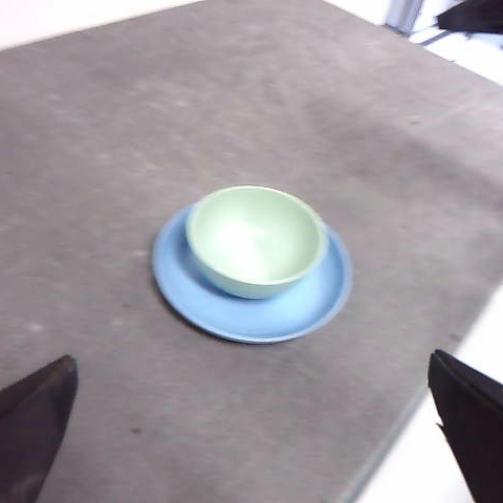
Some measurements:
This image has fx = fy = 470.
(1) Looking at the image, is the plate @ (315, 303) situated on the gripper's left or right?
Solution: That's right.
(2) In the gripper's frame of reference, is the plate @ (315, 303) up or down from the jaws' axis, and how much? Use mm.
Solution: It's 145 mm down.
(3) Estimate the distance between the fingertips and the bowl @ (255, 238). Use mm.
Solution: About 406 mm.
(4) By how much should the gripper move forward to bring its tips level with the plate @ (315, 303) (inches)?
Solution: 12.8 in ahead.
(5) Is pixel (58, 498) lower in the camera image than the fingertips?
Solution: Yes.
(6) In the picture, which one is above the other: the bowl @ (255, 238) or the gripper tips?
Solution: In the picture, the bowl @ (255, 238) is above the gripper tips.
